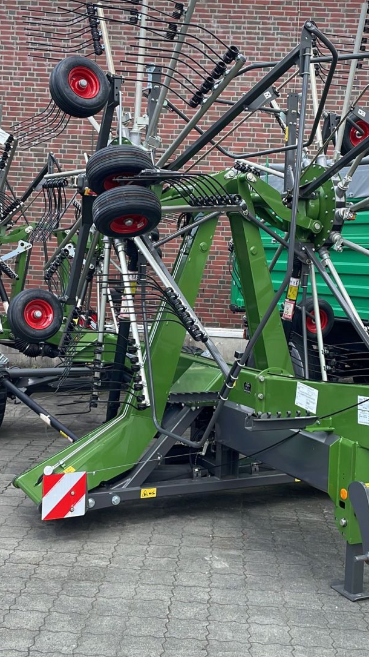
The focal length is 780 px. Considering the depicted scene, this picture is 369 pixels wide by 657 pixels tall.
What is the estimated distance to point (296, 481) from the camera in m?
5.57

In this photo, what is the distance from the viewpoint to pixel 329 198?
4.76 metres

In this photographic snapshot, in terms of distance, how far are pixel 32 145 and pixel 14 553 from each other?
5.40 metres

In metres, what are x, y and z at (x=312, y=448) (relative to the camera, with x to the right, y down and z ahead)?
(0.68, 0.64, 4.18)

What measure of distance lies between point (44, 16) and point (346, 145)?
7.55 m

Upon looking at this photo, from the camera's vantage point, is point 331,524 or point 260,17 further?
point 260,17

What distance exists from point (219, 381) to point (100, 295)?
99 cm

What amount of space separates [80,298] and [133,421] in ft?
5.12

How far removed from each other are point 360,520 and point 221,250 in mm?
8033

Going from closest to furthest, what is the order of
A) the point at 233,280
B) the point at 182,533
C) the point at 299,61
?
the point at 299,61 < the point at 182,533 < the point at 233,280

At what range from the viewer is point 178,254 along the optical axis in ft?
17.4

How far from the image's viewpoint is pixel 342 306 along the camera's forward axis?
475 cm

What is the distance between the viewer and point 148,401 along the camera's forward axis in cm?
477

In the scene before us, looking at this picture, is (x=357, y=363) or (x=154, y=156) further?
(x=357, y=363)

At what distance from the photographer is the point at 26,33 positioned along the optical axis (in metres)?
11.3

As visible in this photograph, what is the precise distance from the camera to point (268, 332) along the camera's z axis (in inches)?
195

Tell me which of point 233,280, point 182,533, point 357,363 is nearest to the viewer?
point 182,533

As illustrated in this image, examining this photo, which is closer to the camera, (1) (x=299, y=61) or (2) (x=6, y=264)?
(1) (x=299, y=61)

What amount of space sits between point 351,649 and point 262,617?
17.4 inches

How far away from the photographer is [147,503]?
5.19 meters

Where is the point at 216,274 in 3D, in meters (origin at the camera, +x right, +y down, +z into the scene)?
(0.47, -0.80, 11.42)

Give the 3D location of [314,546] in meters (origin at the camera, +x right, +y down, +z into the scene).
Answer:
(0.75, 1.25, 4.51)

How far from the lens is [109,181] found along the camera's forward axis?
4.31 m
